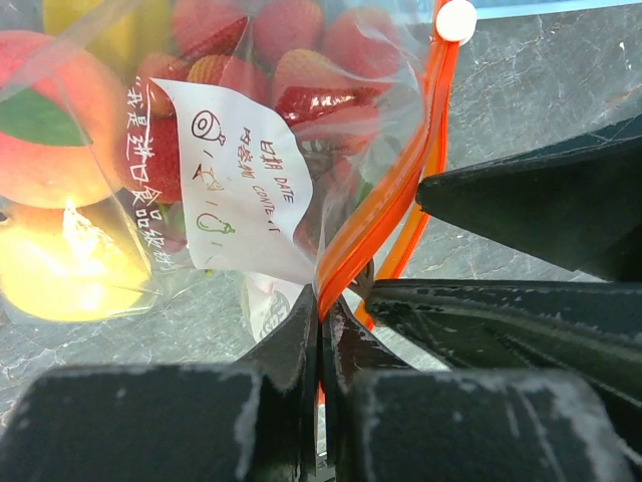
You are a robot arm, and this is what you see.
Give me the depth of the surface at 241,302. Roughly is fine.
321 mm
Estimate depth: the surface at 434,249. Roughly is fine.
367 mm
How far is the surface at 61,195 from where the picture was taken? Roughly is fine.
174 mm
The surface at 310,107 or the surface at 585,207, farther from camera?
The surface at 310,107
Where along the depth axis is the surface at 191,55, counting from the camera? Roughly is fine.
174 mm
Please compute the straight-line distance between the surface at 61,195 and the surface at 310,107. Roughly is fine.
118 mm
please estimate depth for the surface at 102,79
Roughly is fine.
169 mm
